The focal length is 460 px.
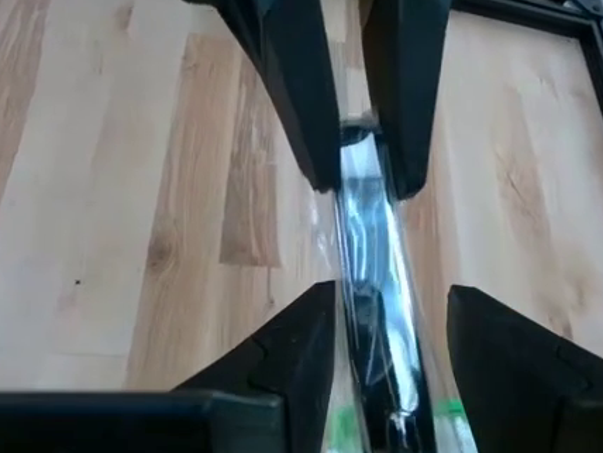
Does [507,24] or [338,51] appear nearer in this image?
[338,51]

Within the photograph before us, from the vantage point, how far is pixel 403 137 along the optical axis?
8.9cm

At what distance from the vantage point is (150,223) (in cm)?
30.7

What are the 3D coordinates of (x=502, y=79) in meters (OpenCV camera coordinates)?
(0.196, -0.143, 0.427)

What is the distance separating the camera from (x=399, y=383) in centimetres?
8.5

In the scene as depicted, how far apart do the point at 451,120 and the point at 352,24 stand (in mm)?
127

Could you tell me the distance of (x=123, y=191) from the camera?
31.2 centimetres

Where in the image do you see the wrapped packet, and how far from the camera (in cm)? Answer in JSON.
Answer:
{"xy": [358, 161], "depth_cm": 9.2}

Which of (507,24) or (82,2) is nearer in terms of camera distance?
(82,2)

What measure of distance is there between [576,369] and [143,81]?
0.35 metres

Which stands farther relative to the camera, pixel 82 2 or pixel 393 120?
pixel 82 2

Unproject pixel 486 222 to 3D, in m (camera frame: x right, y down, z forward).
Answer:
(0.149, -0.003, 0.356)

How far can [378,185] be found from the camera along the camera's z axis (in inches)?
3.59

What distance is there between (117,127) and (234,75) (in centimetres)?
9.7

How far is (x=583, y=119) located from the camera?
1.407 ft

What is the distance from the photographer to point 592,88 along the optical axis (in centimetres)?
45.0

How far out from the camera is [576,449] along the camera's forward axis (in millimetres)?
53

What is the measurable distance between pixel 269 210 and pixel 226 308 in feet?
0.24
